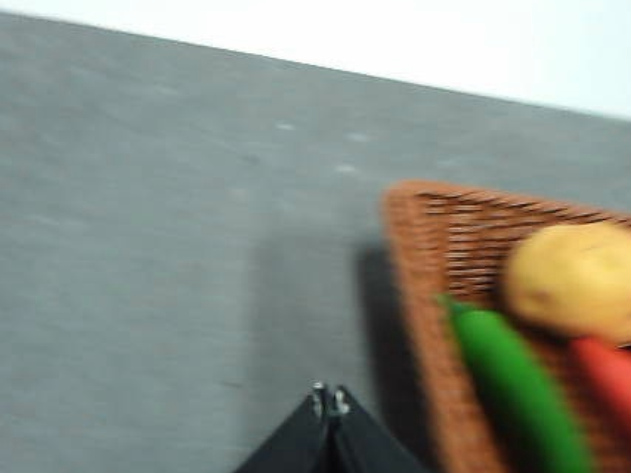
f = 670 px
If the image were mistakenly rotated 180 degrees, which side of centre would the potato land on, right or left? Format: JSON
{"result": "left"}
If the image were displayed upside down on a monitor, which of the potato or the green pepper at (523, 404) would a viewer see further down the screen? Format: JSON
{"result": "the potato"}
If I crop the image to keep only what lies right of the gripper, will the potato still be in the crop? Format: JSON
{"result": "yes"}
